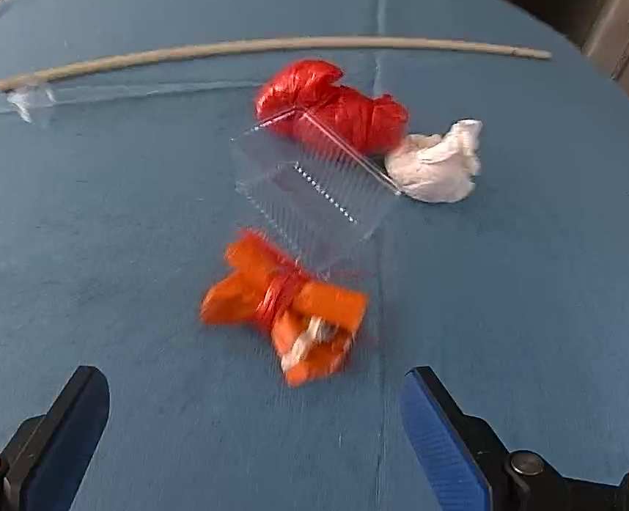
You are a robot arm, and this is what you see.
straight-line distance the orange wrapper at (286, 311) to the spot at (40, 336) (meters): 0.119
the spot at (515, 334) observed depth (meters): 0.236
